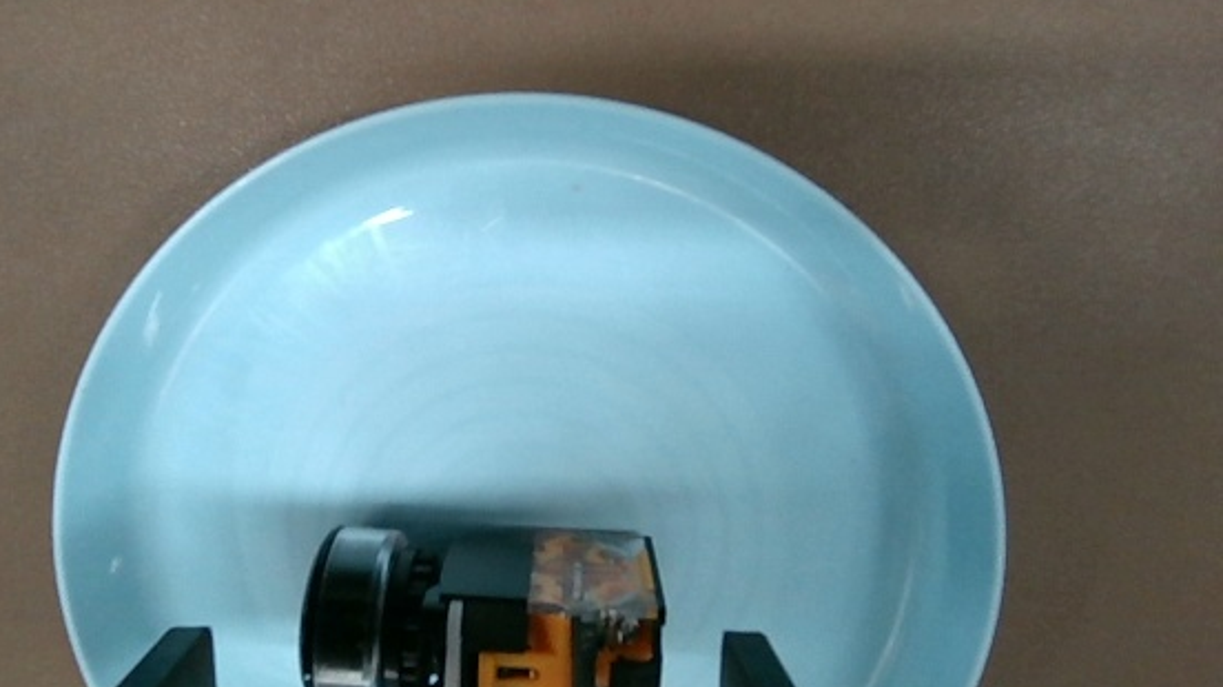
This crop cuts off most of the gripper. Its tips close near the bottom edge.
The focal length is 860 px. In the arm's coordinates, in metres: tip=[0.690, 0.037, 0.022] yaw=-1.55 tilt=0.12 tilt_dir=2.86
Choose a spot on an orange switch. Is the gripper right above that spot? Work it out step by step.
Orange switch: at (508, 639)
Spot straight below the gripper: (467, 677)
Error right in the image ~ 0.008 m
Error up in the image ~ 0.014 m
Image right, in the arm's axes = (cos(yaw), sin(yaw)) = (cos(-1.55), sin(-1.55)) = (0.021, -1.000)
Image up, in the arm's axes = (-sin(yaw), cos(yaw)) = (1.000, 0.021)
Move = error right * image right + error up * image up = 0.008 * (0.021, -1.000) + 0.014 * (1.000, 0.021) = (0.014, -0.008) m
Target = tip + move = (0.690, 0.037) + (0.014, -0.008) = (0.704, 0.029) m
Length of the move = sqrt(0.014**2 + (-0.008)**2) = 0.016 m
Lined up (within 0.02 m)? 0.016 < 0.02, so yes
